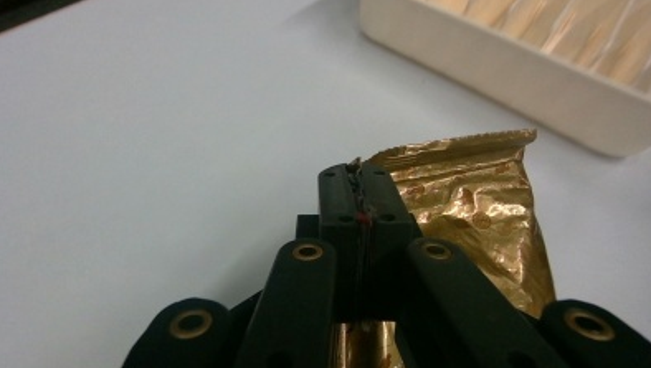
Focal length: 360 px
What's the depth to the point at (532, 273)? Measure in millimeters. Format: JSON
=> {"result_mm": 119}
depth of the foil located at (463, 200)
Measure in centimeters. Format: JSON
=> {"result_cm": 12.8}
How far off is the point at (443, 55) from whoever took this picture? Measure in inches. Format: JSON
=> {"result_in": 9.8}
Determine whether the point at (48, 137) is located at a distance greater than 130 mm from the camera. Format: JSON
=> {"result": true}
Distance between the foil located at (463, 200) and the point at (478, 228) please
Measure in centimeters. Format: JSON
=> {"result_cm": 1.1}
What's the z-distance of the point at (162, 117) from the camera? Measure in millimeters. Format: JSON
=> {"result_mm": 229}
